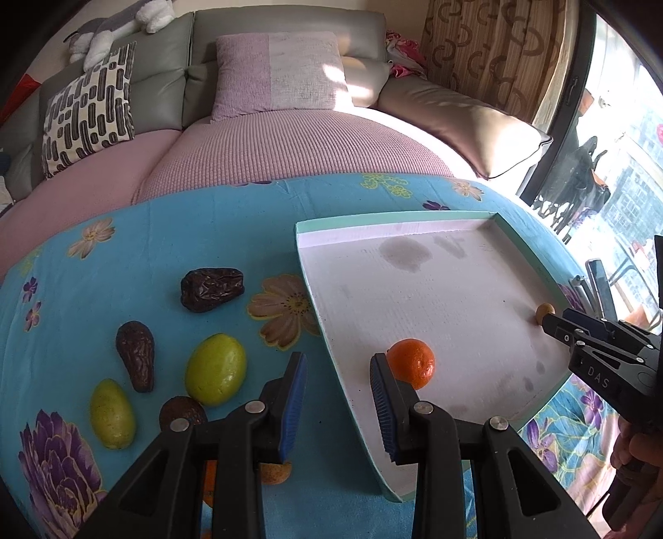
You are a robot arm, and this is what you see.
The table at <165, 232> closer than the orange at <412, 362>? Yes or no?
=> No.
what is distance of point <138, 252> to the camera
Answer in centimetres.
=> Maybe 21.7cm.
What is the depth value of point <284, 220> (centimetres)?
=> I'd estimate 26.9cm.
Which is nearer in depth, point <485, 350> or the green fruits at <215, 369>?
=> The green fruits at <215, 369>, it seems.
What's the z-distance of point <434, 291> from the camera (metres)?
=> That's 0.232m.
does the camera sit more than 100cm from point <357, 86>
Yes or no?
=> No.
